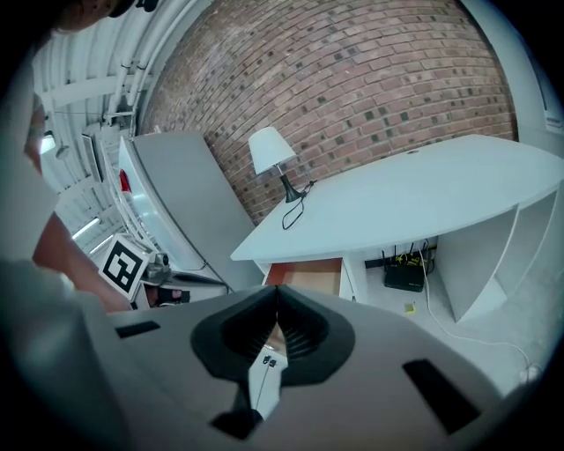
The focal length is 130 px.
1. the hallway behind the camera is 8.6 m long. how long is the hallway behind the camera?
the hallway behind the camera is 8.6 m long.
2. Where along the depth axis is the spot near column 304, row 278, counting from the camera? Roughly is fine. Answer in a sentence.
Its depth is about 20 inches.
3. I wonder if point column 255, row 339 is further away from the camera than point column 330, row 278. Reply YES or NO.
NO
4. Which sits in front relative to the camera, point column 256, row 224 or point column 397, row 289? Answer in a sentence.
Pretty sure it's point column 397, row 289.
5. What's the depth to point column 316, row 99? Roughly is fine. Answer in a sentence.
I'd estimate 21 inches.
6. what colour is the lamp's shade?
white
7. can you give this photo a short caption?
gripper facing a white desk by a brick wall
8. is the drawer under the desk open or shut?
open
